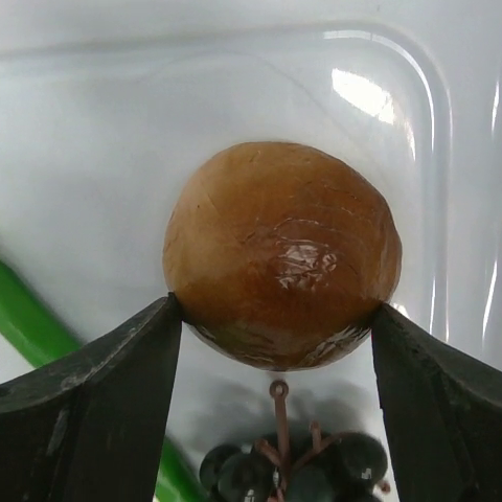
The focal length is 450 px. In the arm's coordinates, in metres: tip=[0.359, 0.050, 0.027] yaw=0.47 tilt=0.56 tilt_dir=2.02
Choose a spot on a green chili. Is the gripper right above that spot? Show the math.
Green chili: at (17, 313)
Spot straight below the gripper: (275, 312)
Offset right in the image: about -0.085 m
Offset up in the image: about 0.000 m
Image right, in the arm's axes = (cos(yaw), sin(yaw)) = (cos(0.47), sin(0.47)) = (0.892, 0.453)
Image up, in the arm's axes = (-sin(yaw), cos(yaw)) = (-0.453, 0.892)
Move = offset right * image right + offset up * image up = -0.085 * (0.892, 0.453) + 0.000 * (-0.453, 0.892) = (-0.076, -0.039) m
Goal = tip + move = (0.359, 0.050) + (-0.076, -0.039) = (0.283, 0.011) m
Distance to move = sqrt((-0.076)^2 + (-0.039)^2) = 0.085 m
Lined up (within 0.02 m)? 0.085 >= 0.02, so no
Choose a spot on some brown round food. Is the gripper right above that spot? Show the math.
Brown round food: at (281, 243)
Spot straight below the gripper: (275, 312)
Offset right in the image: about 0.003 m
Offset up in the image: about 0.030 m
Image right, in the arm's axes = (cos(yaw), sin(yaw)) = (cos(0.47), sin(0.47)) = (0.892, 0.453)
Image up, in the arm's axes = (-sin(yaw), cos(yaw)) = (-0.453, 0.892)
Move = offset right * image right + offset up * image up = 0.003 * (0.892, 0.453) + 0.030 * (-0.453, 0.892) = (-0.011, 0.028) m
Goal = tip + move = (0.359, 0.050) + (-0.011, 0.028) = (0.348, 0.078) m
Distance to move = sqrt((-0.011)^2 + 0.028^2) = 0.030 m
Lined up (within 0.02 m)? 0.030 >= 0.02, so no
